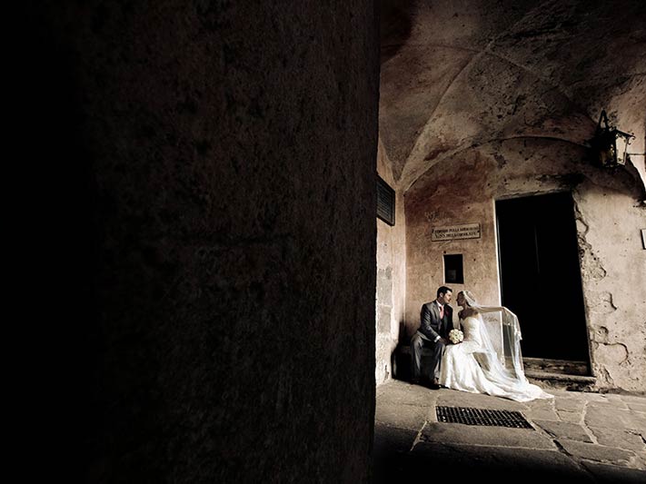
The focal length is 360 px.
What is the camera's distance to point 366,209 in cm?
97

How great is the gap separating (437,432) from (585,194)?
4.09m

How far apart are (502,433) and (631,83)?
4259 mm

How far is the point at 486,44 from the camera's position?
12.9ft

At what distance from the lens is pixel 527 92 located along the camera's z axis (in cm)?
455

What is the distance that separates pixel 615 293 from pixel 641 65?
2793 mm

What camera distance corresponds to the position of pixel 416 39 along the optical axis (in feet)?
12.4

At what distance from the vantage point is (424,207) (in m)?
5.89

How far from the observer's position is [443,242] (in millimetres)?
5637

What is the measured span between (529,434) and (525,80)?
404 centimetres

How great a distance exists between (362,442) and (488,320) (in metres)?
4.58

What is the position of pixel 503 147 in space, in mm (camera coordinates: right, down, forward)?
(2849, -1487, 5483)

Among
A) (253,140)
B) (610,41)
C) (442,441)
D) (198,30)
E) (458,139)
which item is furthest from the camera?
(458,139)

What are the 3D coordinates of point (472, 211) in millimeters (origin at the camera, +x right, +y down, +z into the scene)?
(2388, -491, 5560)

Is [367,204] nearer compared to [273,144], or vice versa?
[273,144]

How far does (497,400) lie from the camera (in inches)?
153

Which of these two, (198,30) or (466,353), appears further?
(466,353)

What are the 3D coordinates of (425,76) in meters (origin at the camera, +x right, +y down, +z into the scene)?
(1.28, -2.06, 4.37)

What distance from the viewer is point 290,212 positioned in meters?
0.60

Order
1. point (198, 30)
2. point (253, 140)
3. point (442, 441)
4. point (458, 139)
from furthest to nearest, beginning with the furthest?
1. point (458, 139)
2. point (442, 441)
3. point (253, 140)
4. point (198, 30)

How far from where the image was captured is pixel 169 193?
388 millimetres

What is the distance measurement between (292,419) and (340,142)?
567 millimetres
